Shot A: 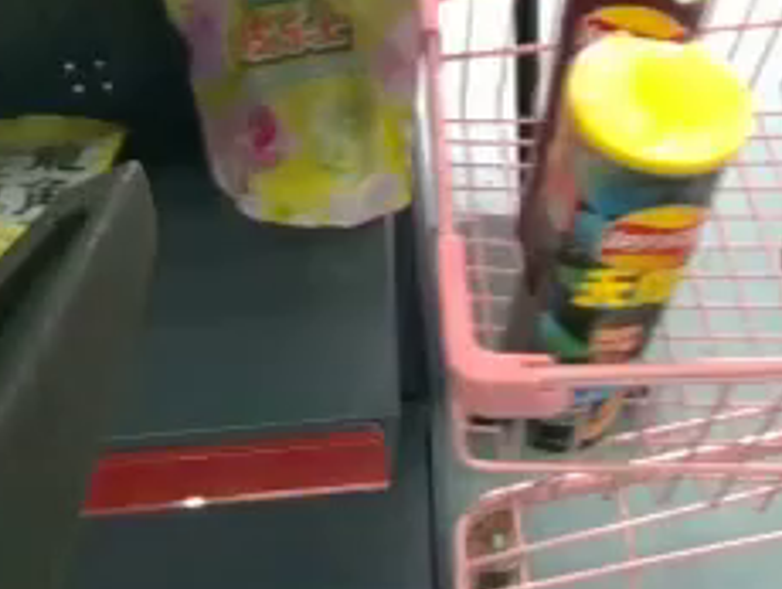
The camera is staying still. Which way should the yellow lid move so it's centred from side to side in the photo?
left
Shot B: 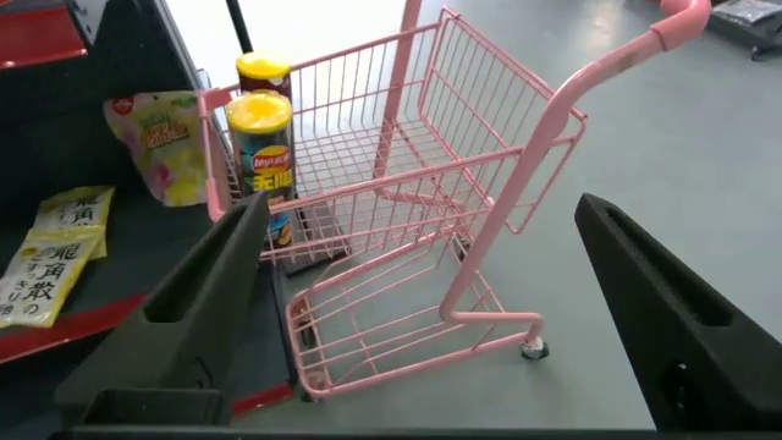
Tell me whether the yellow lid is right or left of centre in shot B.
left
